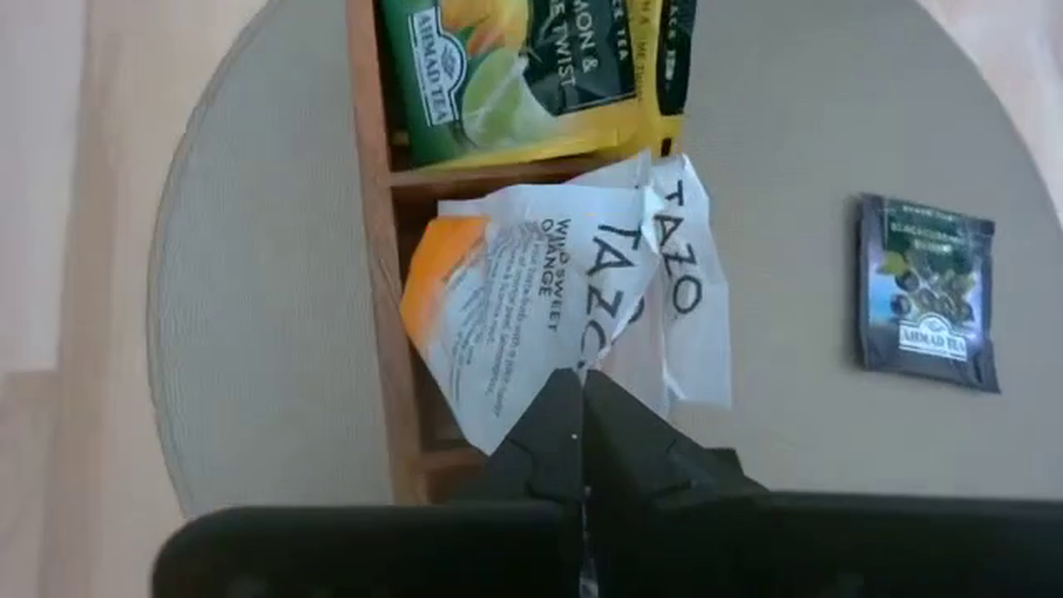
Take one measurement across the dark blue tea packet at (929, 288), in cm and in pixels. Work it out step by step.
True size ≈ 7.4 cm
Edges: (929, 208), (929, 376)
Size in the image = 376 - 208 = 168 px
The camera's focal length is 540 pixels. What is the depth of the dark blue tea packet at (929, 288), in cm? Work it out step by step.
Distance = focal length × true size / size in the image = 540 × 7.4 / 168 = 23.8 cm
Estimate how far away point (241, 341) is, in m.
0.18
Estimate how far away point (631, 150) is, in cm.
13.9
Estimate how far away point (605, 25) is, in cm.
14.1
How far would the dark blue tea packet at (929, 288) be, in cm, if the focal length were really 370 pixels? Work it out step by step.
Distance = focal length × true size / size in the image = 370 × 7.4 / 168 = 16.3 cm
